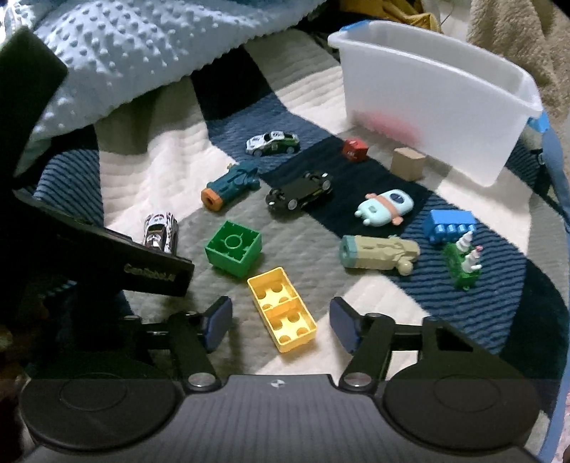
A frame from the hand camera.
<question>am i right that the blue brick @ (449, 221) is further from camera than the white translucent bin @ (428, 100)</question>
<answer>nope</answer>
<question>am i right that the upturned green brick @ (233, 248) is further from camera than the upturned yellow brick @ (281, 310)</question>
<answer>yep</answer>
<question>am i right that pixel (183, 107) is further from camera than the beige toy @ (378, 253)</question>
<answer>yep</answer>
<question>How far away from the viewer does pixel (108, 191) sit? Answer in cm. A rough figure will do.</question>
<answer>around 23 cm</answer>
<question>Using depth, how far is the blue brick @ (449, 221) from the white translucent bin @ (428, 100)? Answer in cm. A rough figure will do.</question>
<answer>around 15 cm</answer>
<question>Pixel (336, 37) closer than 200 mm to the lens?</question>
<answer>nope</answer>
